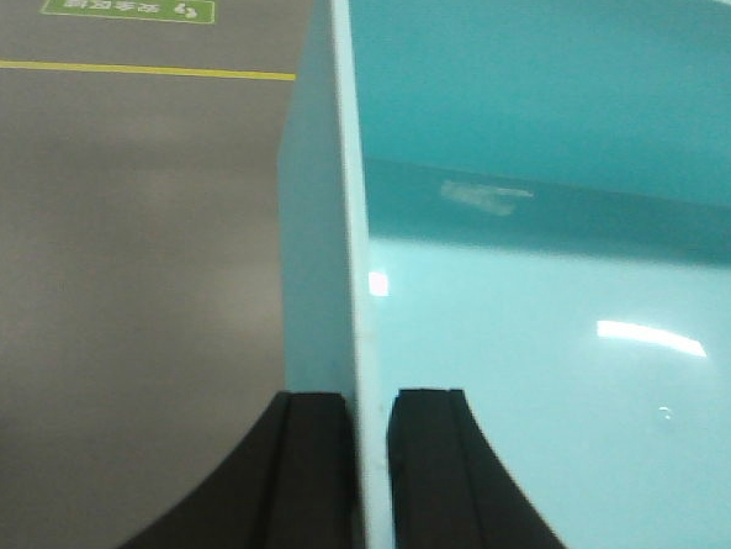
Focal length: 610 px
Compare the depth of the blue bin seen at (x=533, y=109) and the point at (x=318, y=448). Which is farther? The blue bin seen at (x=533, y=109)
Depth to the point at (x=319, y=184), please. 13.2 cm
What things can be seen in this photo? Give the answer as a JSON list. ["turquoise bin", "black gripper fingers", "grey floor", "yellow line", "green floor sign"]
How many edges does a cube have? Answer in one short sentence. A cube has twelve edges.
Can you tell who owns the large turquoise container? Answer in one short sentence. No, the photo doesn't show who owns it.
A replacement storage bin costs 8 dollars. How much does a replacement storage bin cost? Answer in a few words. 8 dollars
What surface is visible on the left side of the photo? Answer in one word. Floor
